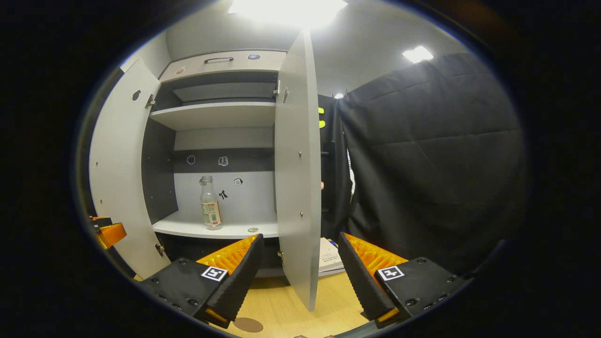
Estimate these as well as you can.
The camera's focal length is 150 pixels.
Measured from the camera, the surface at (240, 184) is 63.8 centimetres away.
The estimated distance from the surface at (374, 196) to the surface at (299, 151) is 84.6 centimetres.
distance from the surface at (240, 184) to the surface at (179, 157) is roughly 38.0 centimetres
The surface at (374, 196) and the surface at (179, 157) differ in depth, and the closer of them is the surface at (179, 157).
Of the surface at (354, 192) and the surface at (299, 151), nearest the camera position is the surface at (299, 151).
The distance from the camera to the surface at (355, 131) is 102.4 centimetres.
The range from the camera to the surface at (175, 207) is 55.5 centimetres.
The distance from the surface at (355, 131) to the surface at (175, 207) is 128.1 centimetres.
